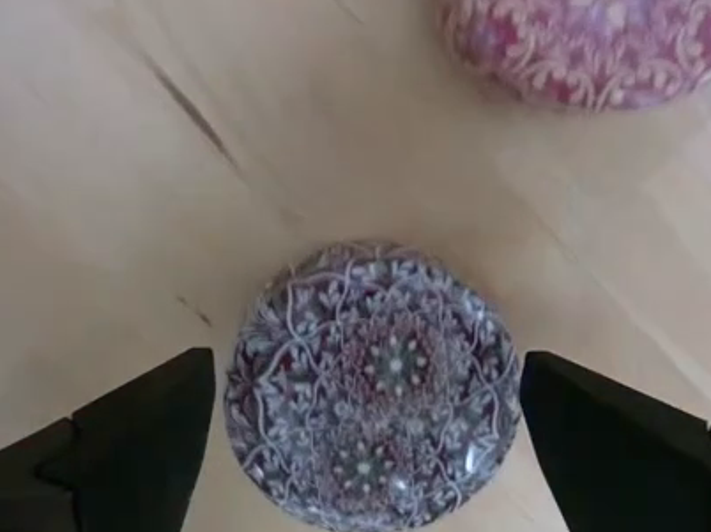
Operator: How far into the scene is the pink tin at pixel [616, 22], counting from the camera? (Unit: cm) Answer in JSON.
Robot: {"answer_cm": 10.2}
Operator: How far into the scene is the purple-grey tin at pixel [375, 384], counting from the camera? (Unit: cm) Answer in JSON.
Robot: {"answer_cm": 11.9}
Operator: Not the length, the width: how wide is the purple-grey tin at pixel [375, 384]? (Unit: cm) Answer in JSON.
Robot: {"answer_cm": 6.3}
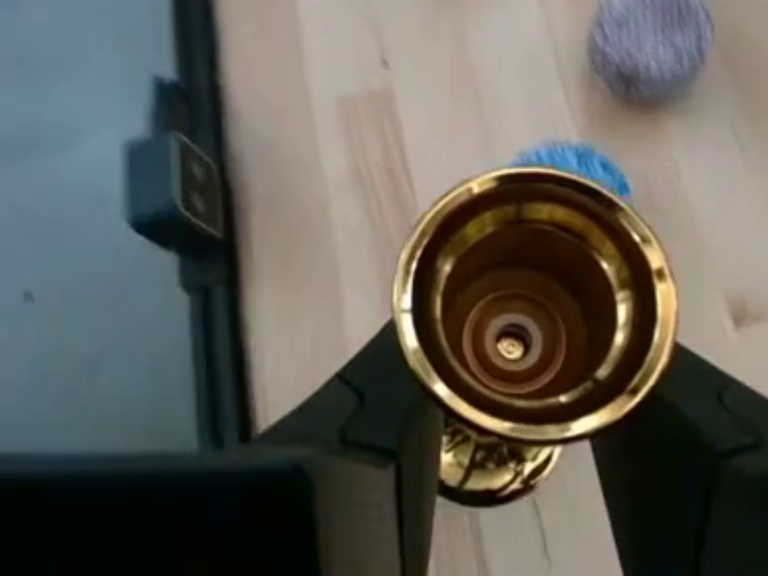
Operator: How far into the scene is the shiny brass candlestick holder at pixel [534, 302], counting from the camera? (Unit: cm) Answer in JSON.
Robot: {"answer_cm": 9.0}
Operator: Not the length, the width: how wide is the shiny brass candlestick holder at pixel [534, 302]? (Unit: cm) Answer in JSON.
Robot: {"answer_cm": 3.3}
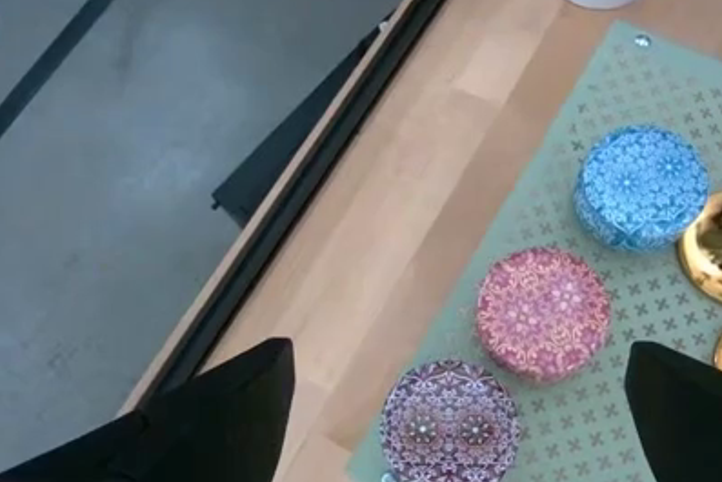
Operator: How far into the scene is the purple-grey candle at pixel [450, 424], counting from the camera? (Unit: cm) Answer in JSON.
Robot: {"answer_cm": 26.5}
Operator: Not the length, the width: how wide is the blue candle at pixel [642, 184]? (Unit: cm) Answer in JSON.
Robot: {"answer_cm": 6.6}
